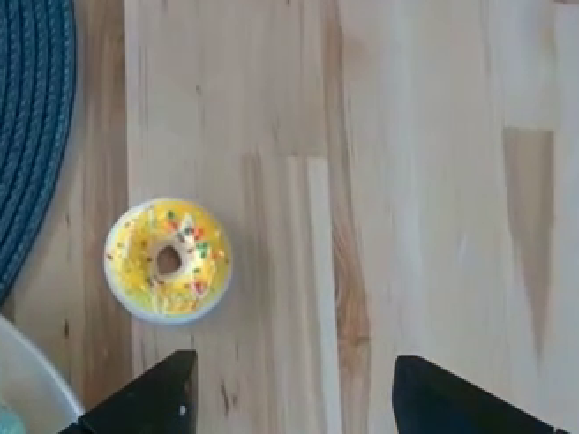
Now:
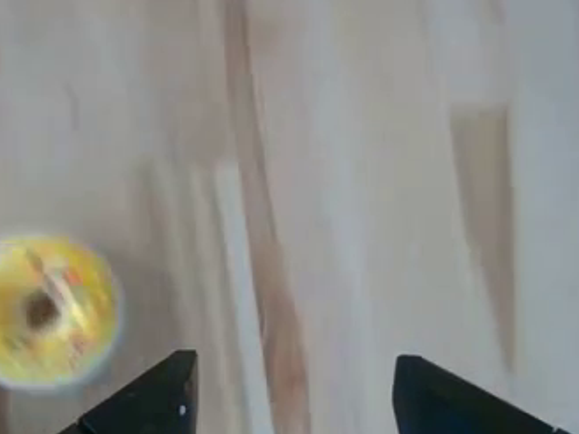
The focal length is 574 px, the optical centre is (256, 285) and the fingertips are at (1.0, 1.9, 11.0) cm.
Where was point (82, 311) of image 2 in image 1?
[203, 262]
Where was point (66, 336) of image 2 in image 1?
[190, 280]
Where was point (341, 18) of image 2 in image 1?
[418, 44]
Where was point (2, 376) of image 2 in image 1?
[140, 306]
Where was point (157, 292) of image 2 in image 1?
[257, 256]
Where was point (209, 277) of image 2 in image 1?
[297, 249]
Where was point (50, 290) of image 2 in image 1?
[181, 243]
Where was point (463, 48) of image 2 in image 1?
[518, 77]
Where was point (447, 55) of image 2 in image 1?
[504, 82]
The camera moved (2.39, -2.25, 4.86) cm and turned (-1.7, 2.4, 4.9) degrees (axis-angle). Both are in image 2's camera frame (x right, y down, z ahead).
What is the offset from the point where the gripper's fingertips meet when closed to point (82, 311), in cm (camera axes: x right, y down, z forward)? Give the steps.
Match in image 1: (203, 262)
Lens distortion: small
With the camera's turn undone = (203, 262) rotated by (1.7, -2.4, -4.9) degrees = (176, 250)
Parallax in x = 176 - 82 = 94 px
Pixels from centre = 176 - 256 = -80 px
Depth = (focal length * move right - pixels from centre * move ahead) / parallax = (574 * 2.39 - (-80) * 4.86) / 94 = (1371.86 - (-388.8)) / 94 = 1760.66 / 94 = 18.7 cm
Right of the camera = (x - centre x) * depth / focal length = (82 - 256) * 18.7 / 574 = -5.7 cm
Down from the camera = (y - centre y) * depth / focal length = (311 - 285) * 18.7 / 574 = 0.8 cm
From the fingertips = (right, down, depth) - fingertips = (-5.7, 0.8, 18.7) - (1.0, 1.9, 11.0) = (-6.7, -1.1, 7.7) cm
Between the fingers? no
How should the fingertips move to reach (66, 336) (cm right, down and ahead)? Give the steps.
Match in image 1: (190, 280)
Lens distortion: small
With the camera's turn undone = (190, 280) rotated by (1.7, -2.4, -4.9) degrees = (165, 270)
Parallax in x = 165 - 66 = 99 px
Pixels from centre = 165 - 256 = -91 px
Depth = (focal length * move right - pixels from centre * move ahead) / parallax = (574 * 2.39 - (-91) * 4.86) / 99 = (1371.86 - (-442.26)) / 99 = 1814.12 / 99 = 18.3 cm
Right of the camera = (x - centre x) * depth / focal length = (66 - 256) * 18.3 / 574 = -6.1 cm
Down from the camera = (y - centre y) * depth / focal length = (336 - 285) * 18.3 / 574 = 1.6 cm
From the fingertips = (right, down, depth) - fingertips = (-6.1, 1.6, 18.3) - (1.0, 1.9, 11.0) = (-7.1, -0.3, 7.3) cm
Between the fingers? no
